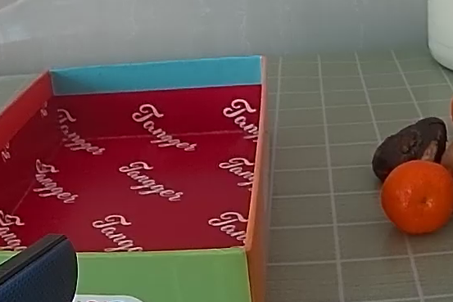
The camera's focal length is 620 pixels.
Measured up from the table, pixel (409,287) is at 0 millimeters.
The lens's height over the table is 185 millimeters.
